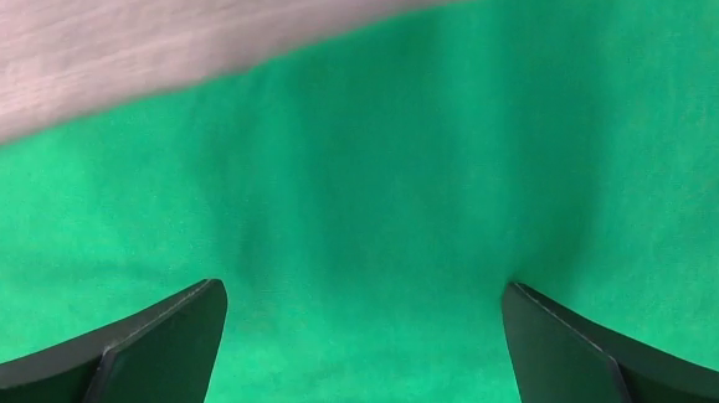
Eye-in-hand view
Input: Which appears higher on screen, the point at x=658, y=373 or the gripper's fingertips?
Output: The gripper's fingertips
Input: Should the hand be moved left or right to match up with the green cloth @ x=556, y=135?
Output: right
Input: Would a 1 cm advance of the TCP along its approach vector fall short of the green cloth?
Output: Yes
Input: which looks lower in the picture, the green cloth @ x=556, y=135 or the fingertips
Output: The fingertips
